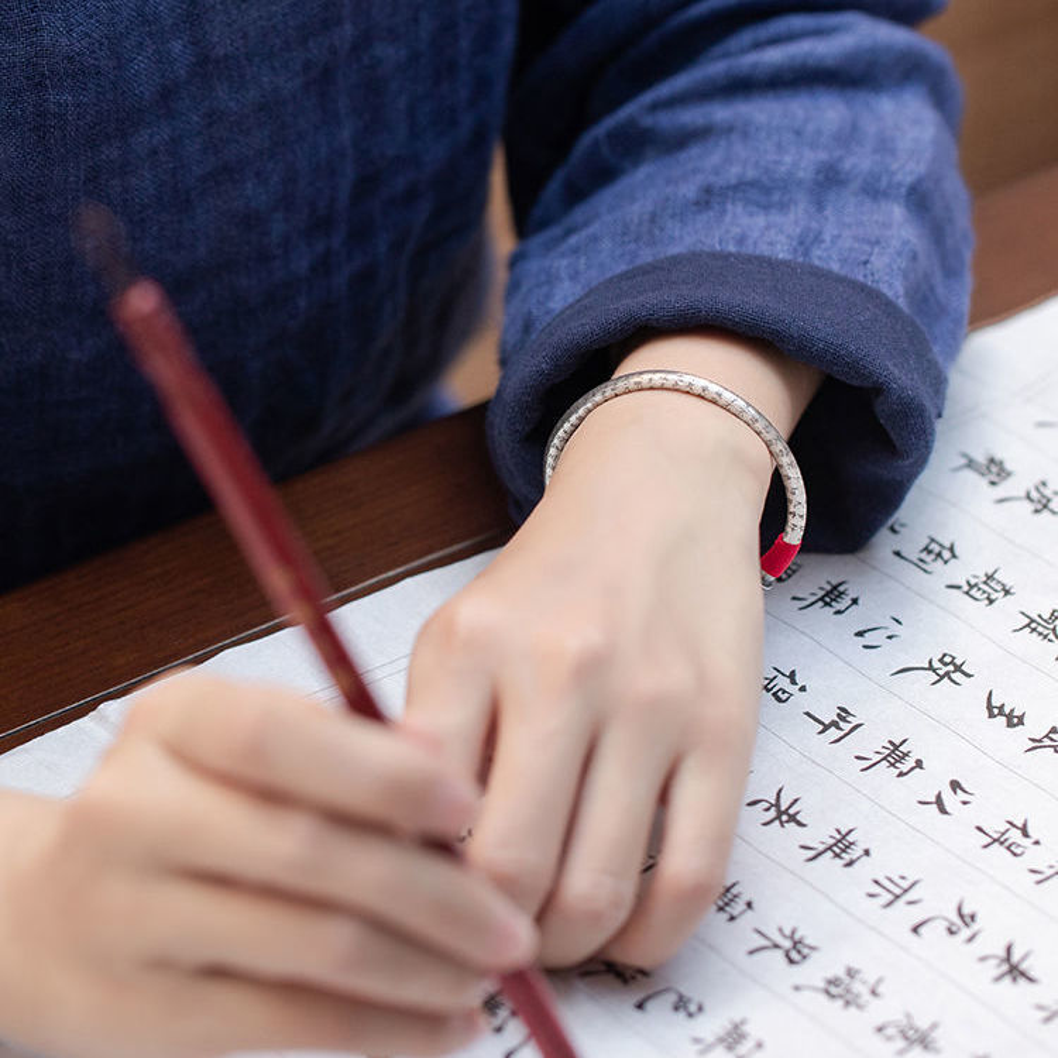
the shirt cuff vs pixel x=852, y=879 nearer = pixel x=852, y=879
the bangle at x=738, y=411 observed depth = 48.0 cm
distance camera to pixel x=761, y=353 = 50.1 cm
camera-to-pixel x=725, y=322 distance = 49.3 cm
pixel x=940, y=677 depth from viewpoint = 47.0 cm
